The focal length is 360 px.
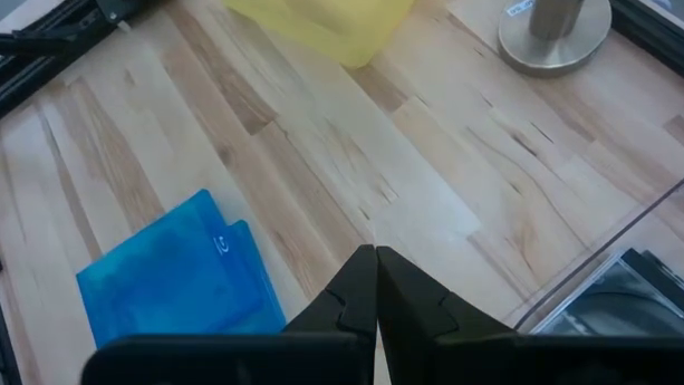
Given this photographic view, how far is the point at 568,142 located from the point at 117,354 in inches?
15.41

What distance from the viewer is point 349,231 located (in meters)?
0.361

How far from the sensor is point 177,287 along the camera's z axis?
0.366m

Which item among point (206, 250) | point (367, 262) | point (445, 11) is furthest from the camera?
point (445, 11)

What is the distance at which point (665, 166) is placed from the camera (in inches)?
12.48

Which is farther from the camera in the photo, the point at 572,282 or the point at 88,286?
the point at 88,286

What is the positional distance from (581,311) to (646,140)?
17.4cm

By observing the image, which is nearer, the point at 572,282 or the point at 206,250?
the point at 572,282

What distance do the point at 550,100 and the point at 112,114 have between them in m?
0.522

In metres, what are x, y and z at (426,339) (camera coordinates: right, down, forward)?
(0.014, 0.025, 0.060)

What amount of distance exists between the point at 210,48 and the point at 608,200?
18.70 inches

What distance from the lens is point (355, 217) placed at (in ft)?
1.195

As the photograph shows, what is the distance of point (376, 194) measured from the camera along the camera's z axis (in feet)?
1.200

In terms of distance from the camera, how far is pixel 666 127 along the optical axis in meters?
0.326

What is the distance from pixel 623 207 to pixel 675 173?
0.174 ft

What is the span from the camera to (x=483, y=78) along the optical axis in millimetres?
377

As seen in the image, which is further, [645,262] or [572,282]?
[572,282]

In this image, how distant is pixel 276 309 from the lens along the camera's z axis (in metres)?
0.350

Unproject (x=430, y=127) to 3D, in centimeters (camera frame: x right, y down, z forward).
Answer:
(9.1, -6.7, 37.4)

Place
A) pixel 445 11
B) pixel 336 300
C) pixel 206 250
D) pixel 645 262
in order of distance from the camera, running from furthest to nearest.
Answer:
1. pixel 445 11
2. pixel 206 250
3. pixel 645 262
4. pixel 336 300

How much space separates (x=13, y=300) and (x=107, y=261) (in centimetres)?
15.5

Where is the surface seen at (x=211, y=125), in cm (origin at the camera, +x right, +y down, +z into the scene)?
(-15.7, -8.0, 43.4)

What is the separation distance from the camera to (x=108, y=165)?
450mm
